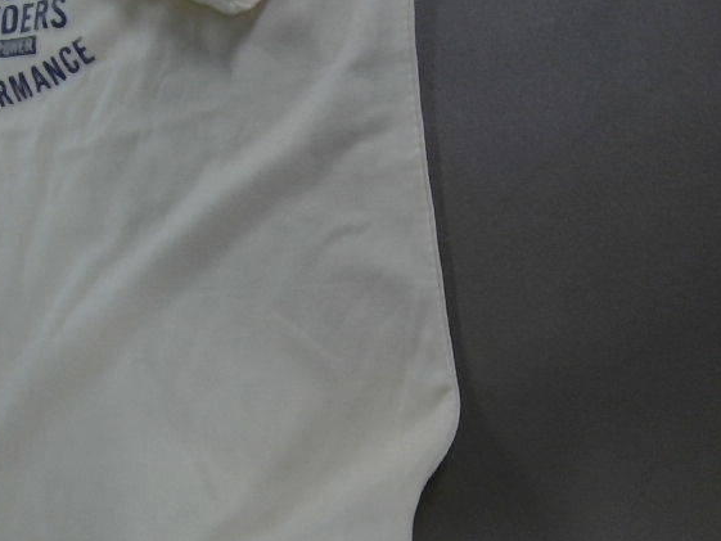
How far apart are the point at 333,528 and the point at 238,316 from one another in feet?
0.271

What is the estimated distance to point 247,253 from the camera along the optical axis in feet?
0.714

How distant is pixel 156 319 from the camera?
8.70 inches

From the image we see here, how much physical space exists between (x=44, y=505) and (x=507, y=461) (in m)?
0.173

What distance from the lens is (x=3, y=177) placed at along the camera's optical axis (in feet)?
0.766

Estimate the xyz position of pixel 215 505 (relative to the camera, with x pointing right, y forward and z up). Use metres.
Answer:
(-0.053, 0.216, -0.086)

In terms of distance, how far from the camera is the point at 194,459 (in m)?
0.217

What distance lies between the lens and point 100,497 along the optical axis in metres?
0.221

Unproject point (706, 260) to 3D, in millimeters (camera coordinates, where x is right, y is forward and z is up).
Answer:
(113, 196, 3)

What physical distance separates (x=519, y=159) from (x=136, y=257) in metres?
0.144

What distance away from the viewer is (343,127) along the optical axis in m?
0.213

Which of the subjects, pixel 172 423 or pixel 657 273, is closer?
pixel 657 273

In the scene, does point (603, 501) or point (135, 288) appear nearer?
point (603, 501)

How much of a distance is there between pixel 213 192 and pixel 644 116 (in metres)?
0.153

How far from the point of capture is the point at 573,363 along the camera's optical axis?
0.201m

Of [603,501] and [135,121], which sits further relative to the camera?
[135,121]

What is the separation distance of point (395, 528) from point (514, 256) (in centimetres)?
10.2

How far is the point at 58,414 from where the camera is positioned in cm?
22.4

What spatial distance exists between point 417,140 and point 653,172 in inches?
3.14

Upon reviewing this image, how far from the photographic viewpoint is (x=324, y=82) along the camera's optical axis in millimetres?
215

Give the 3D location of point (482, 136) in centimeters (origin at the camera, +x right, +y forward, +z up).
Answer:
(4.3, 20.9, 4.7)
